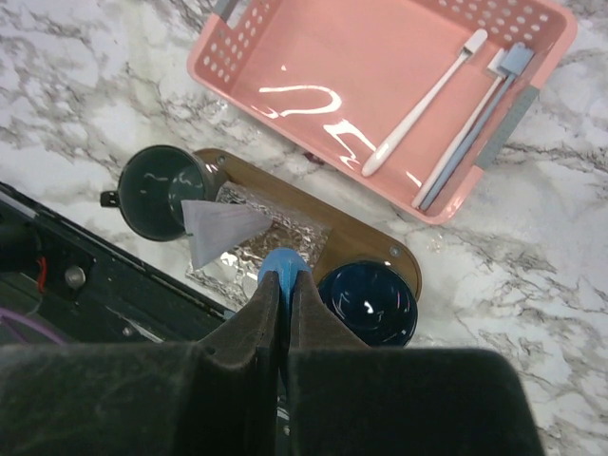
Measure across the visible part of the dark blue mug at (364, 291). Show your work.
Real span ≈ 8.2 cm
Opposite edges: (338, 267), (411, 336)
Apparent span = √((411 − 338)² + (336 − 267)²) = 100 px
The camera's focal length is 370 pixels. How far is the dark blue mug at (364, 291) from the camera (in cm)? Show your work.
Depth = focal length × real span / apparent span = 370 × 8.2 / 100 = 30.3 cm
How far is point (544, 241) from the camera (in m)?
0.39
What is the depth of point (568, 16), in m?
0.30
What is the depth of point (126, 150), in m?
0.47
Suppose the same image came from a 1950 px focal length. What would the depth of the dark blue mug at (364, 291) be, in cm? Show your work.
Depth = focal length × real span / apparent span = 1950 × 8.2 / 100 = 159.9 cm
